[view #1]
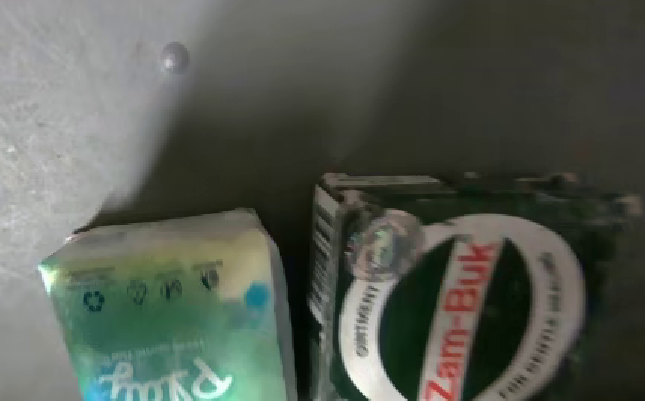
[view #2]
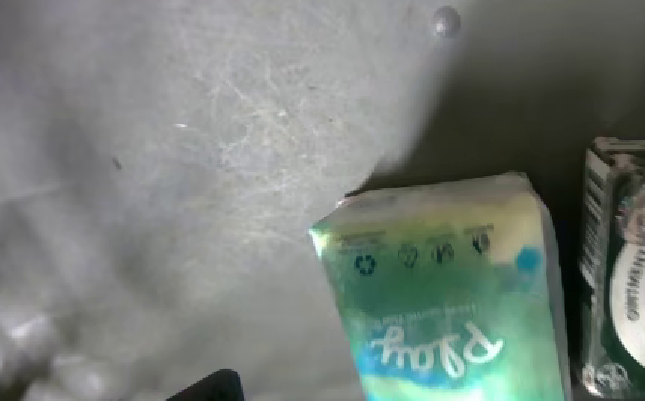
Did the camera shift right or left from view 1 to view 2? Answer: left
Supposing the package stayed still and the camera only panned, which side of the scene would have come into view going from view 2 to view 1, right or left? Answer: right
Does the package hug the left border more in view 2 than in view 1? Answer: no
